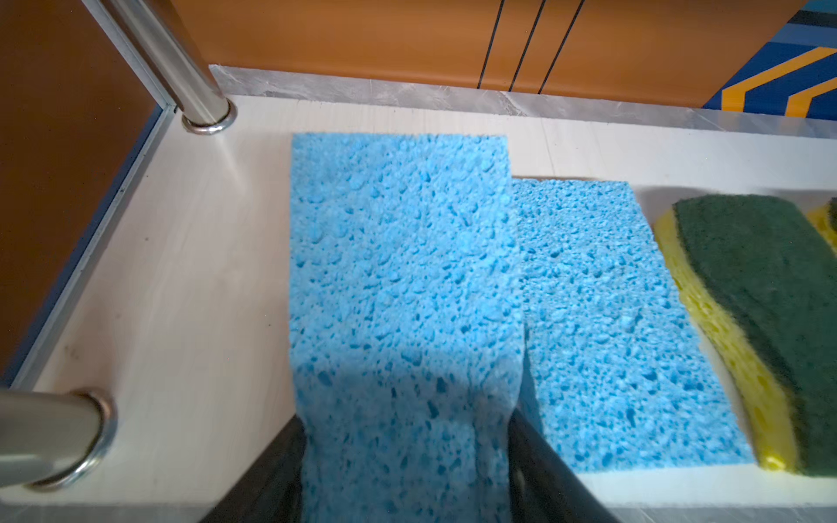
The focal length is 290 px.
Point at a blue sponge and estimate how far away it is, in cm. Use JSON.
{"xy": [408, 314], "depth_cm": 9.0}
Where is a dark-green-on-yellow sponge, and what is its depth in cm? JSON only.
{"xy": [751, 262], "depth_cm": 13.1}
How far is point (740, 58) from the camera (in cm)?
30.9
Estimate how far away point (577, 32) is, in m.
0.292
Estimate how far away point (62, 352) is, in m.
0.119
